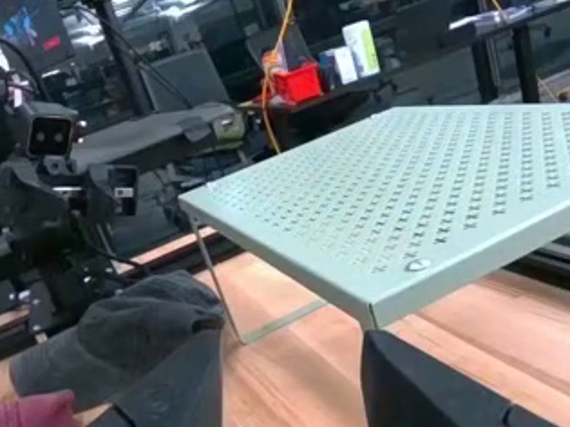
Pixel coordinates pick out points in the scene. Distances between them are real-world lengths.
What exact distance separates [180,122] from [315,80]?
1414 mm

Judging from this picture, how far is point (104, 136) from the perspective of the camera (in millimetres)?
1310

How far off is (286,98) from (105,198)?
2.127 metres

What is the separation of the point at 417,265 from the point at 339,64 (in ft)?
7.892

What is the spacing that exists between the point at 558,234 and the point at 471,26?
2868 millimetres

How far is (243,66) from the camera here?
3.865 meters

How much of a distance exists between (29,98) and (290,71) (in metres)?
2.020

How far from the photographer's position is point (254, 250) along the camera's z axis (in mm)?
344

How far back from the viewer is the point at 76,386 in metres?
0.521

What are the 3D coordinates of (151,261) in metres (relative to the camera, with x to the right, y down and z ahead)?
(-0.190, 0.068, 0.816)

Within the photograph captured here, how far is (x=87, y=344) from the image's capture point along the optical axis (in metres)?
0.545

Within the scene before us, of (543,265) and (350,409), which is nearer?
(350,409)

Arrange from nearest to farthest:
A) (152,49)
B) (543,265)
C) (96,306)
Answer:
(543,265)
(96,306)
(152,49)

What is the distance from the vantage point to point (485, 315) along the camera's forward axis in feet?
1.555

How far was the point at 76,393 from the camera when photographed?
51.9cm

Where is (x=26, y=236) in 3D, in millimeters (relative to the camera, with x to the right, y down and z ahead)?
(-304, 26, 666)

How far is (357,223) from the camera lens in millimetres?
309

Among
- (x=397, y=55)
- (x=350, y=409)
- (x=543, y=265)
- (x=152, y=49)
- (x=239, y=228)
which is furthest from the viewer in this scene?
(x=152, y=49)

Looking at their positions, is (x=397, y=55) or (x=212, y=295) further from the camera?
(x=397, y=55)

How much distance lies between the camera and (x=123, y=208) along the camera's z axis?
0.613 m

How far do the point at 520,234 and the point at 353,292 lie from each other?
0.072 metres

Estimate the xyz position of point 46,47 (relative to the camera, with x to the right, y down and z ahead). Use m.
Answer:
(-0.508, -0.350, 1.230)

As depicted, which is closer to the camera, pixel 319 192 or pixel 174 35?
pixel 319 192
